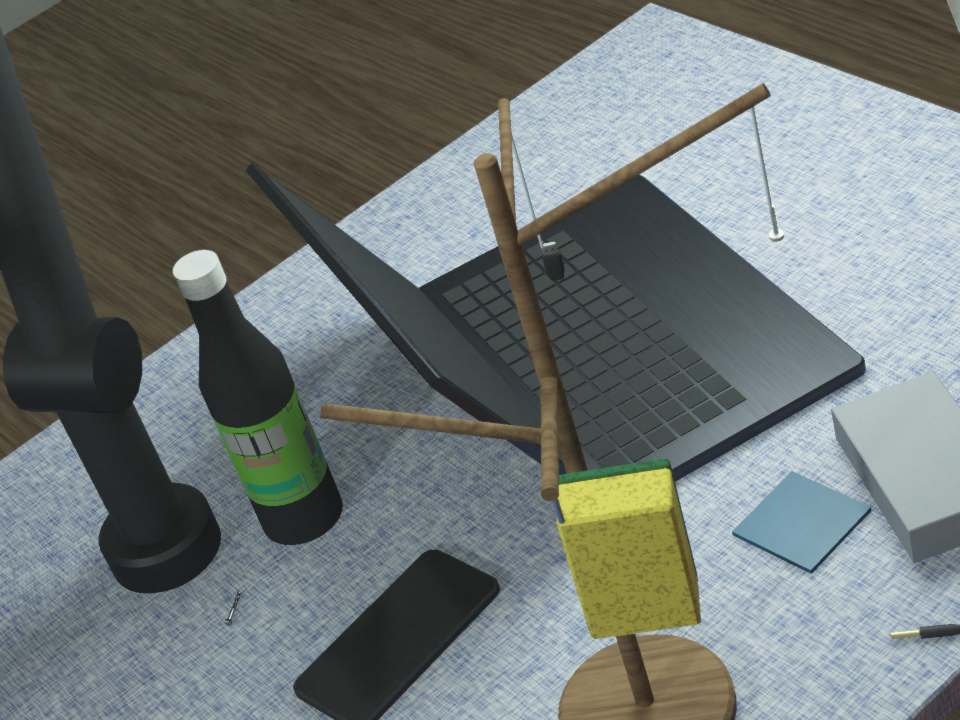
**Question:** Tell me the distance from the camera to the phone located at (x=396, y=638).
**Answer:** 1.27 metres

**Question:** how much deeper in the frame is the laptop located at (x=617, y=329) than the box located at (x=908, y=460)
**Answer:** 0.19 metres

**Question:** Less than 2 metres between the lens and the surface at (x=130, y=451)?
**Answer:** yes

**Question:** I'd like the distance from the camera to the tile located at (x=801, y=521).
**Answer:** 1.27 metres

